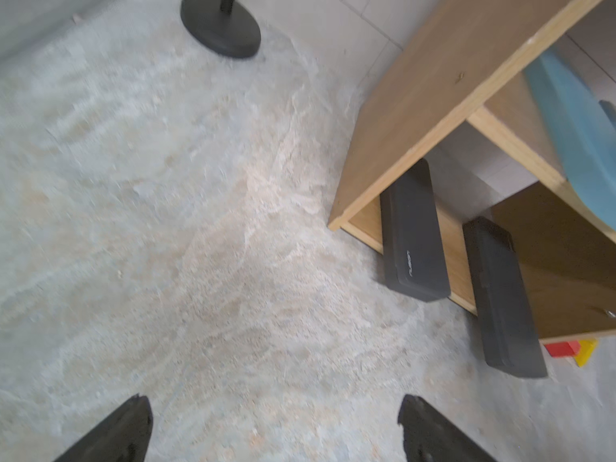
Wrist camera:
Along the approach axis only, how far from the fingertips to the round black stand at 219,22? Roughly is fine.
38 cm or so.
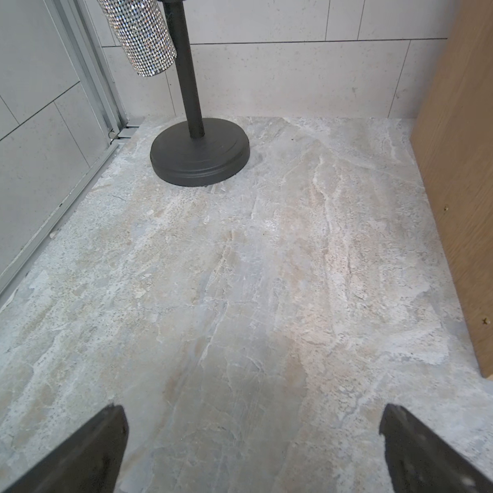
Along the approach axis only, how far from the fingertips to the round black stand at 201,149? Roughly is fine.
25 cm or so.
